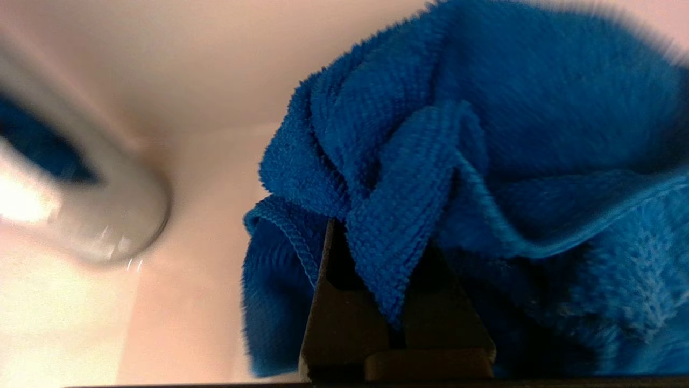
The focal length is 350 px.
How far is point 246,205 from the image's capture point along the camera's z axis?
146mm

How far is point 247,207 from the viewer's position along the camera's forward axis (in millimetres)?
146

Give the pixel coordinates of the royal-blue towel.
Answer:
(484, 134)

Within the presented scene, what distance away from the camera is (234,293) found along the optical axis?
13.1 centimetres
